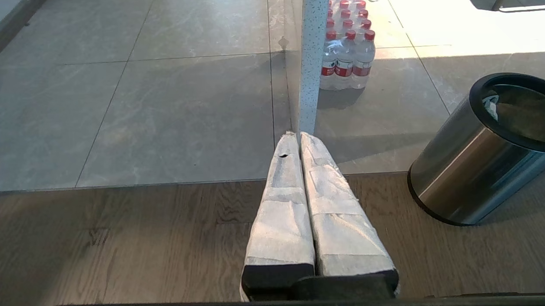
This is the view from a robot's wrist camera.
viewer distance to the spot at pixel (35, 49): 51.4 in.
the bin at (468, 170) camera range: 24.6 in.
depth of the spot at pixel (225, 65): 47.0 in.
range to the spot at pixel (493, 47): 46.4 in.
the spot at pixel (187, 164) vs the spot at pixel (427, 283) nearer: The spot at pixel (427, 283).
